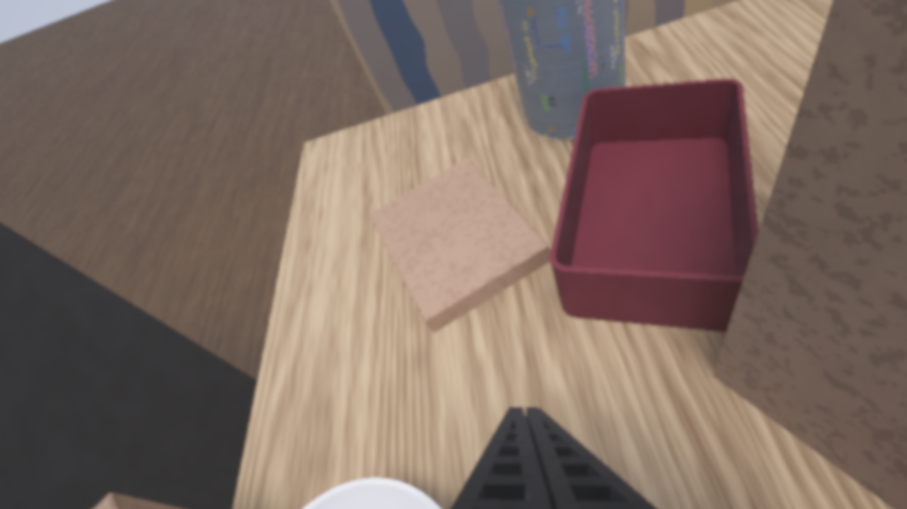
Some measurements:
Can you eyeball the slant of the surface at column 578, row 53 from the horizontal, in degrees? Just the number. 90
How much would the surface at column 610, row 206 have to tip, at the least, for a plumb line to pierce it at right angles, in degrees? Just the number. 0
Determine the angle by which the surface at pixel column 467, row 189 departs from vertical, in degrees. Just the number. 90
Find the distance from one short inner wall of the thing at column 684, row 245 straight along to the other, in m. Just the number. 0.12
